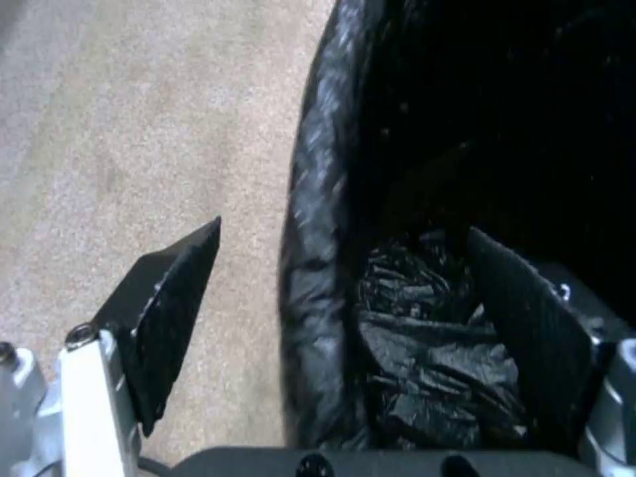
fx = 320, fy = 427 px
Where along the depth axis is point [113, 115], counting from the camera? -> 373 mm.
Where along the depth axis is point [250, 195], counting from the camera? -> 357 mm.
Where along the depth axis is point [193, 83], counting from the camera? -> 391 mm.
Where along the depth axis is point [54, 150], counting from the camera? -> 357 mm.
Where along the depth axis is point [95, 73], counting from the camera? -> 385 mm.
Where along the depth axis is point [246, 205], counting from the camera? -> 354 mm.
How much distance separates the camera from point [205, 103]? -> 385 mm.
